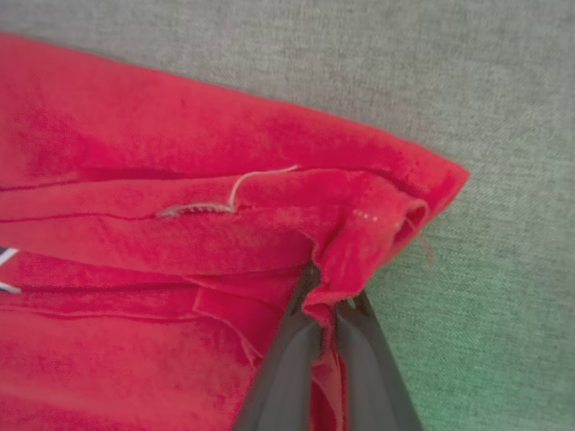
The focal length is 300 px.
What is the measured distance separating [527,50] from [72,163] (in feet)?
0.479

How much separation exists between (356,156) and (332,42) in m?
0.038

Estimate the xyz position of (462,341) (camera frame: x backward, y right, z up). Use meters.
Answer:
(-0.085, 0.053, -0.038)

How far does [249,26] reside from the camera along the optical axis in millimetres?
97

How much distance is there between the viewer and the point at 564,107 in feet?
0.255

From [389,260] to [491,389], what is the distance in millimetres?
51

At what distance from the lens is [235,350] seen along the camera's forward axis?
92 mm

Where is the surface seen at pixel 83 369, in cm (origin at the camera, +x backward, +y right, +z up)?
(-10.3, -6.6, -5.0)

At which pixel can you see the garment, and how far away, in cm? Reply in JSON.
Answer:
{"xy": [179, 240], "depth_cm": 9.3}

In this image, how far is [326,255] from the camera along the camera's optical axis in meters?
0.081

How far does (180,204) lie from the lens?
0.298 feet

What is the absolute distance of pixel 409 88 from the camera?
87mm

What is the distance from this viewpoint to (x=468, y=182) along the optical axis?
0.273ft

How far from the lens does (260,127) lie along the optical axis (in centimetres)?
8.9

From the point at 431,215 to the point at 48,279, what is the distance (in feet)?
0.406
